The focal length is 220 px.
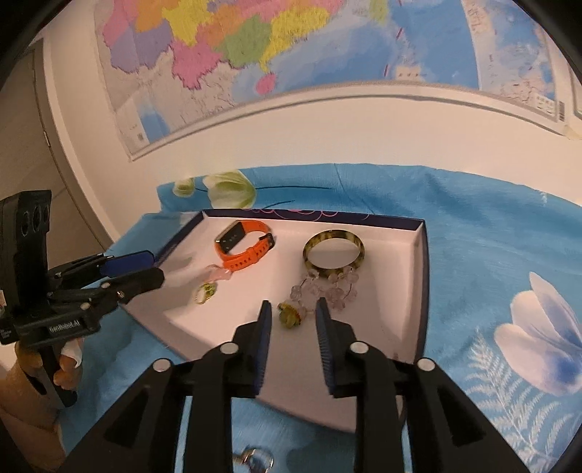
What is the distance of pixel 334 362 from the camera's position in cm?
7.3

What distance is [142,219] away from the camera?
17.56 inches

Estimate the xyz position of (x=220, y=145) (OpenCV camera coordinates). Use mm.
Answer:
(-126, -189, 349)

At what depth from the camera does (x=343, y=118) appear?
242 millimetres

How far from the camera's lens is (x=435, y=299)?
15.6 cm

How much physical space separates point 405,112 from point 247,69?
0.721 ft

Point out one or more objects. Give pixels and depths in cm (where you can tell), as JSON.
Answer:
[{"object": "orange watch band", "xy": [244, 244]}, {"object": "green-and-gold earring", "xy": [206, 291], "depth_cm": 22.1}, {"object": "small metal ring", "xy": [255, 458]}, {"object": "blue flowered cloth", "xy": [491, 255]}, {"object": "mottled bangle", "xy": [334, 251]}, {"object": "clear bead bracelet", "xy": [327, 286]}]

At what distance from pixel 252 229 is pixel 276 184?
0.311ft

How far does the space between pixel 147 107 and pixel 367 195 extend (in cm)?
49.1

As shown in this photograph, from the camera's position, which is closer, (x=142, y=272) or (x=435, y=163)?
(x=142, y=272)

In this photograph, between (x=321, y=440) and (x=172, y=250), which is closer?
(x=321, y=440)

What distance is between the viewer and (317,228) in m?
0.246

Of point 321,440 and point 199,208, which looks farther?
point 199,208

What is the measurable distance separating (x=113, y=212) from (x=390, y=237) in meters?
1.227

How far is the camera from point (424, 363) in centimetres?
6.4

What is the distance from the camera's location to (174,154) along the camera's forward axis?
16.20 inches

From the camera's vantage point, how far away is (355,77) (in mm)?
197

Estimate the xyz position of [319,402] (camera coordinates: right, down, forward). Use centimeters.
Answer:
(1.8, 10.1, 12.4)
